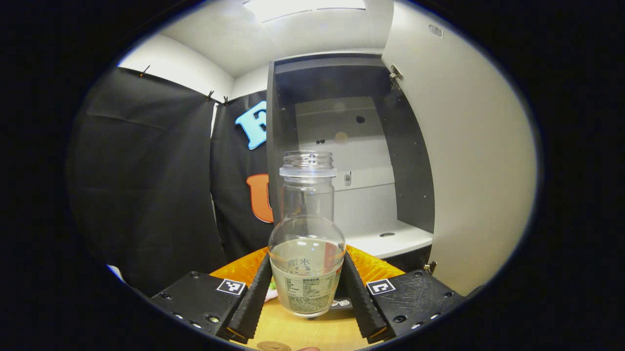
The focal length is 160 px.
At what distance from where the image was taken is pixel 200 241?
45.9 centimetres

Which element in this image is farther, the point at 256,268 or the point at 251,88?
the point at 251,88

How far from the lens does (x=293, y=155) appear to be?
0.099 metres

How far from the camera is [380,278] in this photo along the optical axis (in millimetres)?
75

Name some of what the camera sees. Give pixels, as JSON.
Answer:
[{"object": "round coaster", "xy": [273, 346]}, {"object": "open grey cabinet", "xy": [342, 146]}, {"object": "bare white shelf", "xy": [390, 241]}, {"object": "open door", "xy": [479, 170]}]

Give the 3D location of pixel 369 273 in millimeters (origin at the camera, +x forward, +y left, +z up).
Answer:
(84, -40, -76)

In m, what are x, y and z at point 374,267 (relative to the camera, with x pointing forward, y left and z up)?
(0.089, -0.046, -0.075)

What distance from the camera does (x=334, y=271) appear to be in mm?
90

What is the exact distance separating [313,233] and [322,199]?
26 millimetres

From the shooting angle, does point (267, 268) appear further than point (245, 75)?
No

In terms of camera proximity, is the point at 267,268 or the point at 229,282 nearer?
the point at 229,282

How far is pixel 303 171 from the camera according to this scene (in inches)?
3.76

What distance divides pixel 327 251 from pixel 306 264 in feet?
0.057

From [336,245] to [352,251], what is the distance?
0.127 ft

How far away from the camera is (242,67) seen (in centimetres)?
64.1

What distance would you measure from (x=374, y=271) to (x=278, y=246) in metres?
0.071

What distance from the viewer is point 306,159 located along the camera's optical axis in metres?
0.097

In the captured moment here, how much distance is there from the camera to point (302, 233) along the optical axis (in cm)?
9.6
